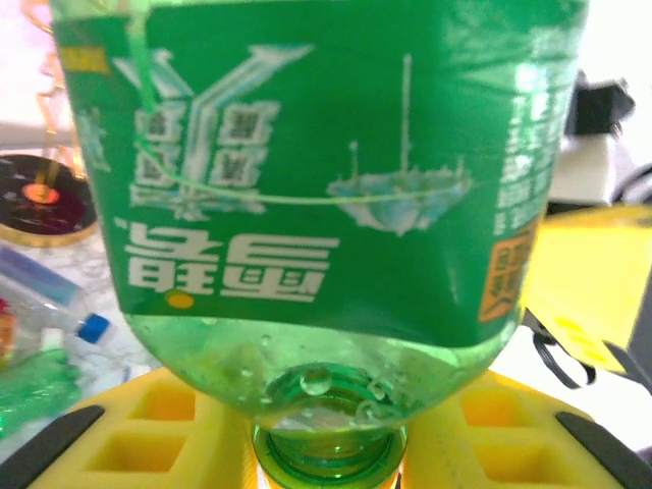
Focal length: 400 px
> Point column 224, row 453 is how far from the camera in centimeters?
6 centimeters
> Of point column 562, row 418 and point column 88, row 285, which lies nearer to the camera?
point column 562, row 418
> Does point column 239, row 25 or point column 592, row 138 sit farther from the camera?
point column 592, row 138
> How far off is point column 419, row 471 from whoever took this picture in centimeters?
7 centimeters
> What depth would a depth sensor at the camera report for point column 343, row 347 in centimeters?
6 centimeters
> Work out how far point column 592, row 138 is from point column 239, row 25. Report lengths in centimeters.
19 centimeters
